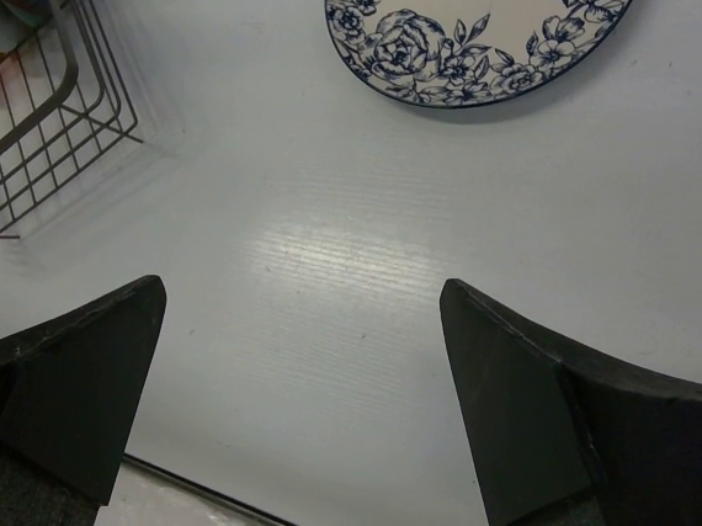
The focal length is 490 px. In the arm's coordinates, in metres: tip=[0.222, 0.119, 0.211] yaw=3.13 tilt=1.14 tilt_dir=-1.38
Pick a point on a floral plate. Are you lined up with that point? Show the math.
Floral plate: pixel (506, 11)
Going straight down, the gripper lands at: (429, 315)
Error right in the picture ≈ 0.068 m
Error up in the picture ≈ 0.209 m
Picture right, in the arm's axes = (cos(yaw), sin(yaw)) = (cos(3.13), sin(3.13)) = (-1.000, 0.012)
Picture up, in the arm's axes = (-sin(yaw), cos(yaw)) = (-0.012, -1.000)
Move = error right × picture right + error up × picture up = 0.068 × (-1.000, 0.012) + 0.209 × (-0.012, -1.000) = (-0.071, -0.208) m
Target = tip + move = (0.222, 0.119) + (-0.071, -0.208) = (0.151, -0.089) m
Length of the move = √((-0.071)² + (-0.208)²) = 0.220 m
Lined up (within 0.02 m)? 0.220 ≥ 0.02, so no
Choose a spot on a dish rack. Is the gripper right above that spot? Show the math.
Dish rack: pixel (38, 116)
Going straight down, the gripper lands at: (429, 315)
Error right in the picture ≈ -0.257 m
Error up in the picture ≈ 0.145 m
Picture right, in the arm's axes = (cos(yaw), sin(yaw)) = (cos(3.13), sin(3.13)) = (-1.000, 0.012)
Picture up, in the arm's axes = (-sin(yaw), cos(yaw)) = (-0.012, -1.000)
Move = error right × picture right + error up × picture up = -0.257 × (-1.000, 0.012) + 0.145 × (-0.012, -1.000) = (0.255, -0.148) m
Target = tip + move = (0.222, 0.119) + (0.255, -0.148) = (0.477, -0.029) m
Length of the move = √(0.255² + (-0.148)²) = 0.295 m
Lined up (within 0.02 m)? 0.295 ≥ 0.02, so no
